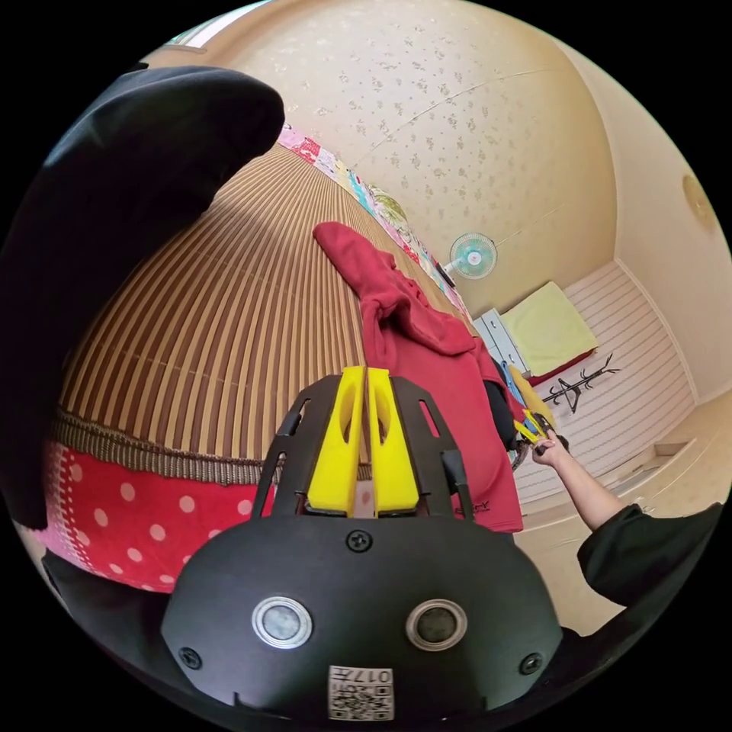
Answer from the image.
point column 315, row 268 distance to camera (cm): 28.1
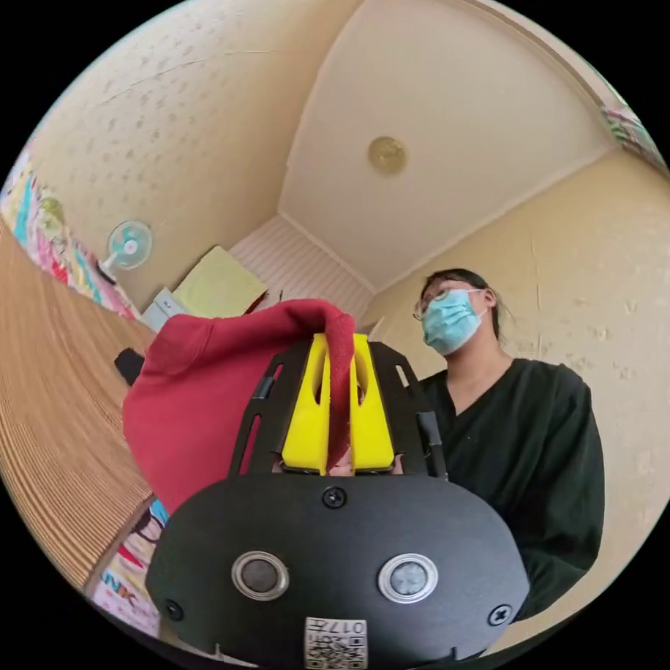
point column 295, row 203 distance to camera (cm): 331.3
